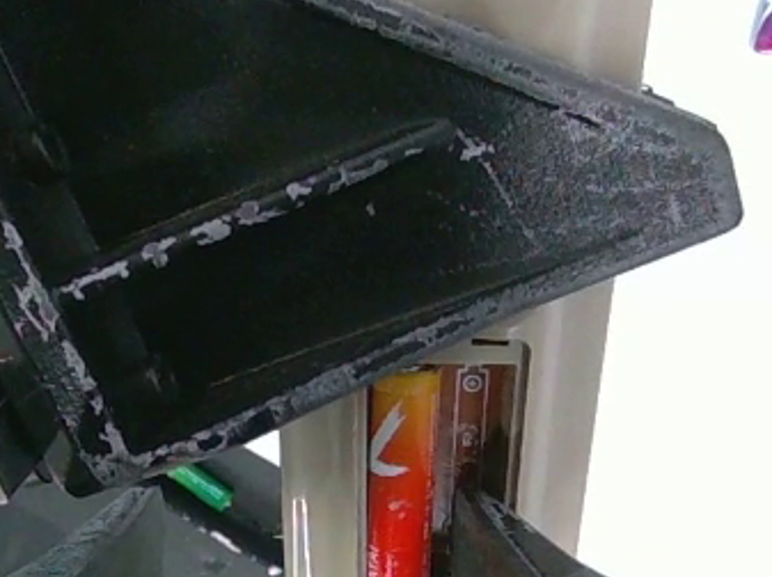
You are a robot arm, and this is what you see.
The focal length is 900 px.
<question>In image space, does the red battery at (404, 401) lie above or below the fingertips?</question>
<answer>Above.</answer>
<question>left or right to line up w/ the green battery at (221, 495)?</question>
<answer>Left.</answer>
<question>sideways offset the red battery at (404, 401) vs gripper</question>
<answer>Right 0.6 in.</answer>
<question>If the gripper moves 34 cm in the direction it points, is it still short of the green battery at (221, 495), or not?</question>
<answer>No.</answer>
